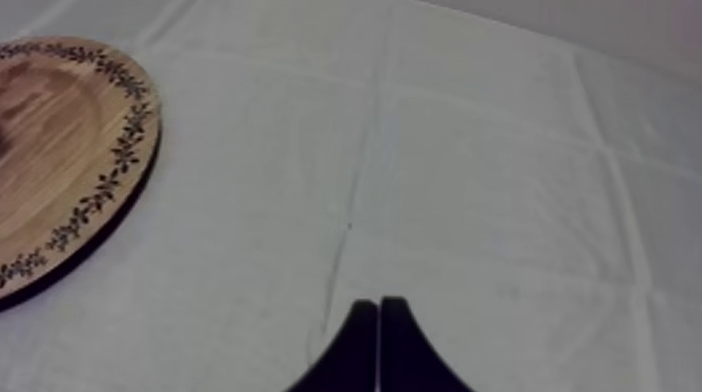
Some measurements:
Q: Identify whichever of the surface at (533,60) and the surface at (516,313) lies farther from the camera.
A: The surface at (533,60).
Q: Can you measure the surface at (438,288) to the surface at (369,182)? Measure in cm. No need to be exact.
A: approx 10 centimetres
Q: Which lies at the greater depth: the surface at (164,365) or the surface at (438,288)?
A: the surface at (438,288)
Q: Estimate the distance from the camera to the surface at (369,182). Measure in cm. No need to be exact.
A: That's 38 centimetres.
